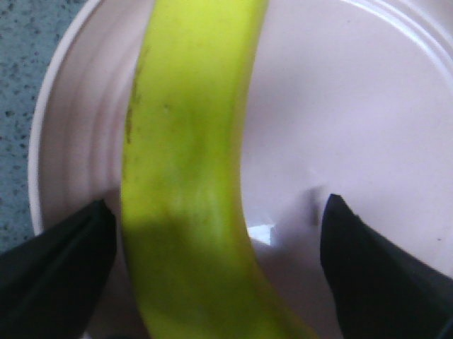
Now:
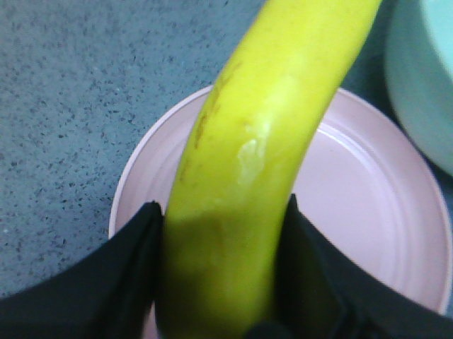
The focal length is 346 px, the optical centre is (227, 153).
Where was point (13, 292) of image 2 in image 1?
out of view
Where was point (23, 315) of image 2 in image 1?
on the gripper
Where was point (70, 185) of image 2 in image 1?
[6, 115]
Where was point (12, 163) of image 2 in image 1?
out of view
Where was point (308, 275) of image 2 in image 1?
on the gripper
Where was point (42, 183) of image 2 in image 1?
out of view
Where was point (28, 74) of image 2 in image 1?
out of view
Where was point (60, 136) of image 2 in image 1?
out of view
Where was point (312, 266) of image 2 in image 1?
on the gripper
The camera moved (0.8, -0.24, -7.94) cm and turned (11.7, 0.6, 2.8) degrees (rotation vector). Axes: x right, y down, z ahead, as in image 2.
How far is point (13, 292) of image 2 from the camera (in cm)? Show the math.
In image 1: out of view, so can't triangulate
Estimated depth ≈ 19.6 cm
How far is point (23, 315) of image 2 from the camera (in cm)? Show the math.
In image 1: it moves with the camera, so can't triangulate
Estimated depth ≈ 6.1 cm
